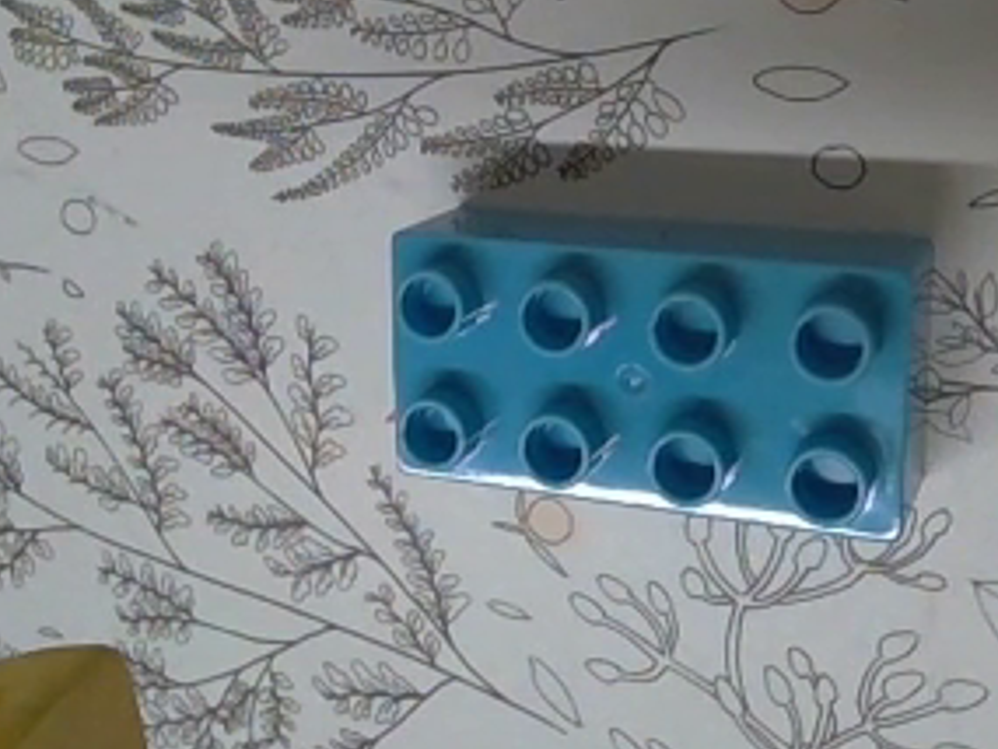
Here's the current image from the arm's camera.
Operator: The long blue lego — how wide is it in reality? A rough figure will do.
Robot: 3 centimetres
